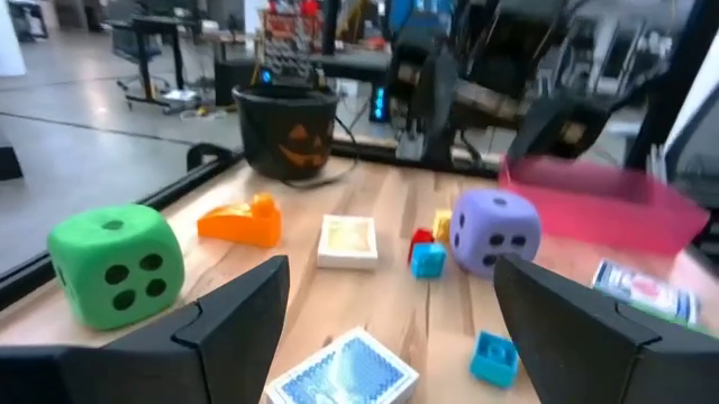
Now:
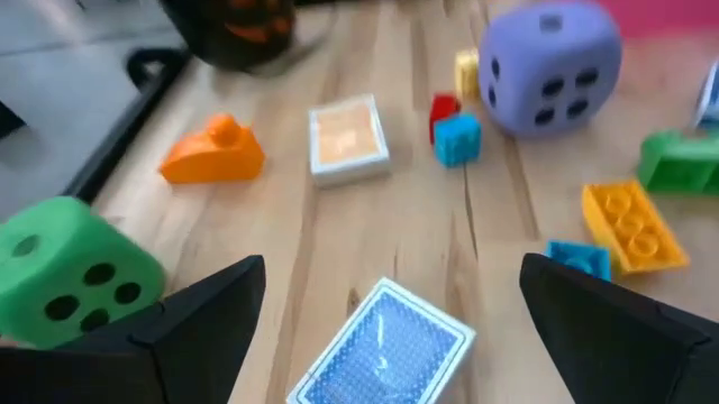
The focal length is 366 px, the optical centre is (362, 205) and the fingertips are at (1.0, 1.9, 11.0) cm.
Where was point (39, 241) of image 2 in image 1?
[123, 225]
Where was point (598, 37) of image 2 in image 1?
[527, 217]
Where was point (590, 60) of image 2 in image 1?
[521, 229]
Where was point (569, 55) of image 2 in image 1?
[509, 222]
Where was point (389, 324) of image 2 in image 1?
[357, 355]
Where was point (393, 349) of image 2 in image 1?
[356, 372]
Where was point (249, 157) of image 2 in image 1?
[274, 231]
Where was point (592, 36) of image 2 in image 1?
[524, 216]
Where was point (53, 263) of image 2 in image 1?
[131, 239]
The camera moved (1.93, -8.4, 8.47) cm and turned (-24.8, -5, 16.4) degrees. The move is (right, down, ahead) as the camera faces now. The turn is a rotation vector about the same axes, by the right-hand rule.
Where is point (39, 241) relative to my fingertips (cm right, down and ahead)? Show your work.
In image 1: (123, 225)
Lens distortion: small
Corrected for the turn = (123, 225) rotated by (24.8, 5, -16.4) degrees = (152, 129)
Parallax in x = 152 - 39 = 113 px
Pixels from centre = 152 - 362 = -210 px
Depth = (focal length * move right - pixels from centre * move ahead) / parallax = (366 * 1.93 - (-210) * 8.47) / 113 = (706.38 - (-1778.7)) / 113 = 2485.08 / 113 = 22.0 cm
Right of the camera: about -19.7 cm
Down from the camera: about 2.2 cm
Offset = (right, down, depth) - fingertips = (-19.7, 2.2, 22.0) - (1.0, 1.9, 11.0) = (-20.7, 0.3, 11.0) cm
Is that point where the fingertips would close? no
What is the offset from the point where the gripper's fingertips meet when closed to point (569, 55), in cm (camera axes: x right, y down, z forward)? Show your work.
In image 1: (509, 222)
Lens distortion: small
Corrected for the turn = (509, 222) rotated by (24.8, 5, -16.4) degrees = (540, -1)
Parallax in y = -1 - 55 = -56 px
Pixels from centre = -1 - 205 = -206 px
Depth = (focal length * move down - pixels from centre * move ahead) / parallax = (366 * (-8.4) - (-206) * 8.47) / (-56) = (-3074.4 - (-1744.82)) / (-56) = -1329.58 / (-56) = 23.7 cm
Right of the camera: about 13.5 cm
Down from the camera: about -9.9 cm
Offset = (right, down, depth) - fingertips = (13.5, -9.9, 23.7) - (1.0, 1.9, 11.0) = (12.5, -11.8, 12.7) cm
Is that point where the fingertips would close? no
